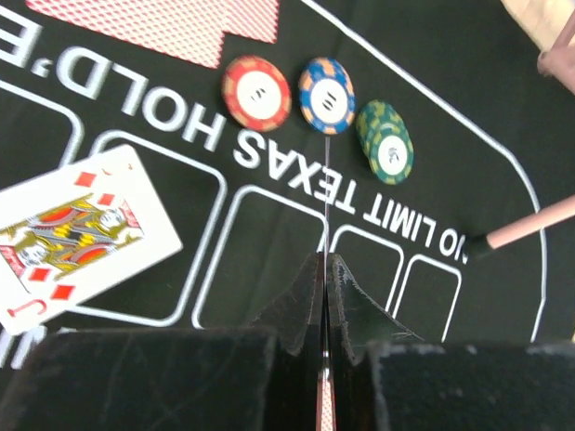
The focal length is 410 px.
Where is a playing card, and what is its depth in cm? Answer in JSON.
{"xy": [54, 238], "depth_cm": 19.5}
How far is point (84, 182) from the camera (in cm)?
20.0
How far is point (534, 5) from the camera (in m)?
0.398
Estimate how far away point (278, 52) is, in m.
0.250
